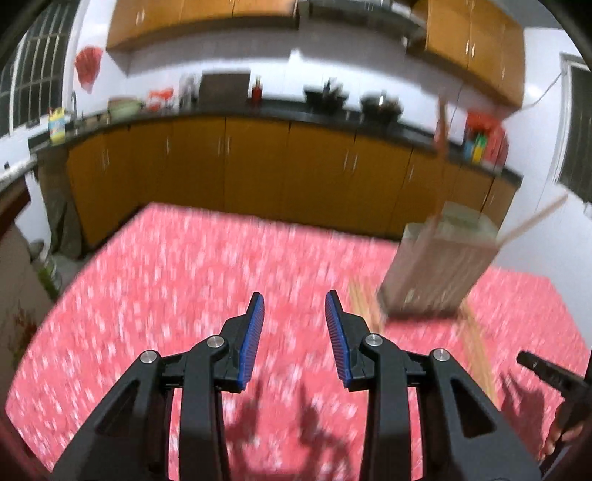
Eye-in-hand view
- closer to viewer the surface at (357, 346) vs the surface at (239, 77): The surface at (357, 346).
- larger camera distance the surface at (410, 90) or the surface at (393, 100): The surface at (410, 90).
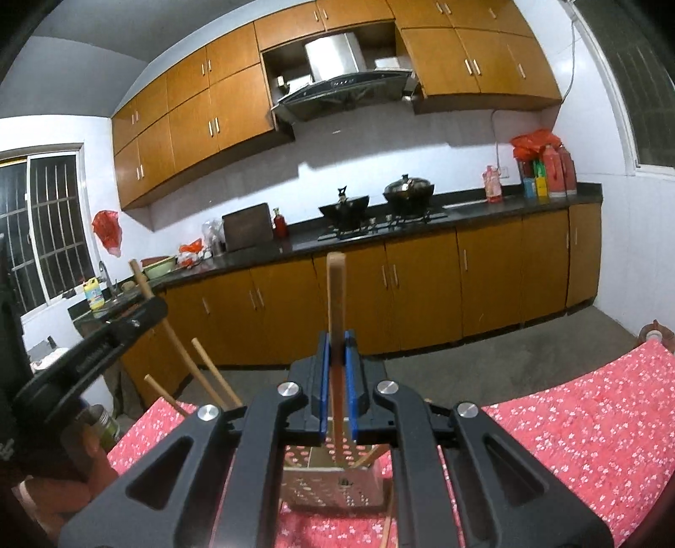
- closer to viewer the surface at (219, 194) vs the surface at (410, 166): The surface at (410, 166).
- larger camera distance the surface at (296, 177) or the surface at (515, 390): The surface at (296, 177).
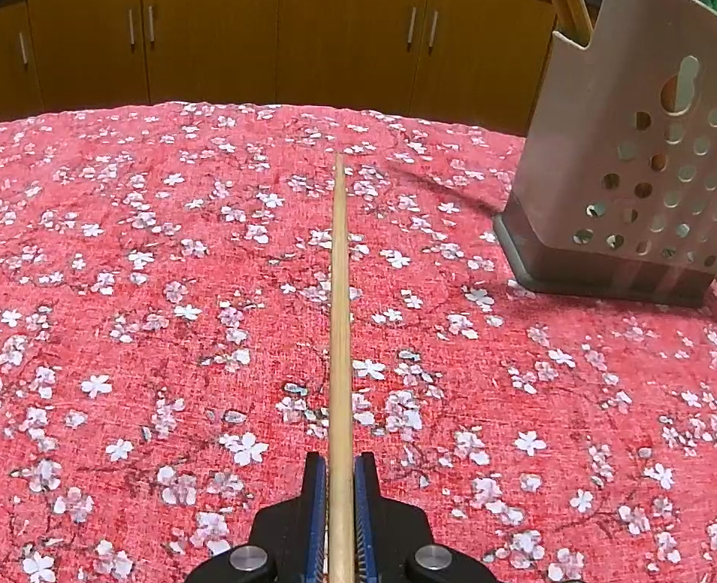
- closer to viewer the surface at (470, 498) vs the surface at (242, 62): The surface at (470, 498).
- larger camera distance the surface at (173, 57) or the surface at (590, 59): The surface at (173, 57).
